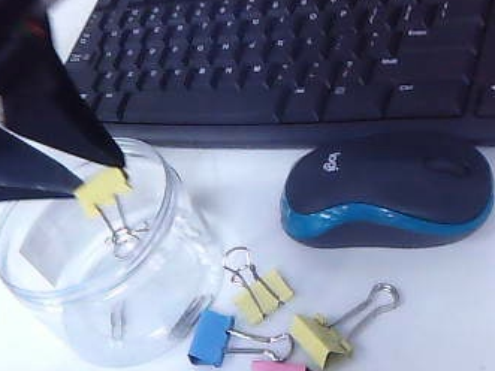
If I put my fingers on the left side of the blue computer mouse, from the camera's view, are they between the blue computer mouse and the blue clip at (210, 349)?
yes
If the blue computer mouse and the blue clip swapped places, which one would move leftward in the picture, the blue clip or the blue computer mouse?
the blue computer mouse
